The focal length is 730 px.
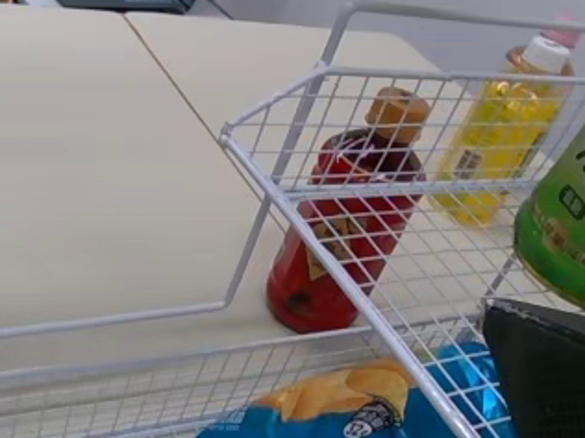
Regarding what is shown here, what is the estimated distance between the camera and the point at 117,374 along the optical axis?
37.1cm

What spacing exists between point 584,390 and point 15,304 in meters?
0.355

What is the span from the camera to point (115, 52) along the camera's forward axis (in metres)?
0.681

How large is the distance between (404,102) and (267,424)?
0.610 ft

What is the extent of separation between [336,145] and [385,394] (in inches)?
6.25

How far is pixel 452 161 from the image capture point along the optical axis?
0.567 meters

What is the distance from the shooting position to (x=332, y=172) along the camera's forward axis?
38.6 centimetres

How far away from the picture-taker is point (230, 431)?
12.78 inches

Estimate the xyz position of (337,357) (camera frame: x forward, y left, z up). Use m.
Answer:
(0.438, -0.026, -0.083)

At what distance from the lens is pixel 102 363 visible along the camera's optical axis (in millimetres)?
368

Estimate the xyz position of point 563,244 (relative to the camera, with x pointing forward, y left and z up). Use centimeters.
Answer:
(28.4, -9.9, -1.0)

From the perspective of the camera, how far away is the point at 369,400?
0.285m

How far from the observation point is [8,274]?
1.318 ft

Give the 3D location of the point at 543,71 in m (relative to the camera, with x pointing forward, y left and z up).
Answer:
(0.571, -0.183, 0.109)

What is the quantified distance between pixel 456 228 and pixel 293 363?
9.61 inches

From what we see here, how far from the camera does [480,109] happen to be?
1.837ft
